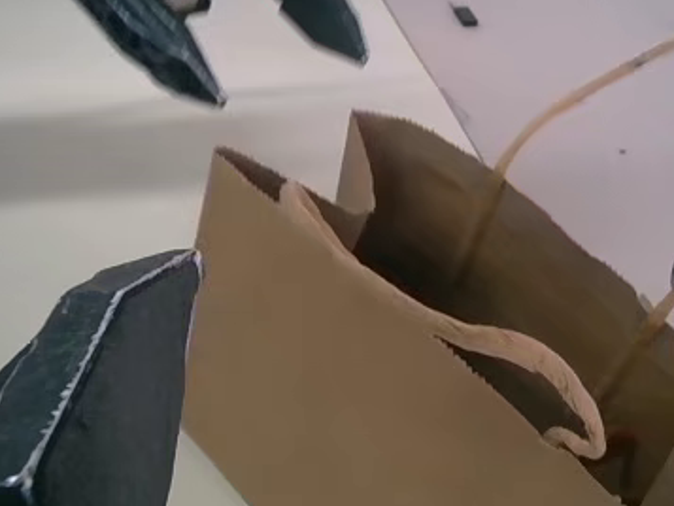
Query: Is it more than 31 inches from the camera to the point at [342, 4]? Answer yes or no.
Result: no
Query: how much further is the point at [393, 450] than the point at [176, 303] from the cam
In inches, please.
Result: 5.2 inches
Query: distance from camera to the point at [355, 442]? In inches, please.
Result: 9.3 inches
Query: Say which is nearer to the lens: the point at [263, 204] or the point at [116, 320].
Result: the point at [116, 320]
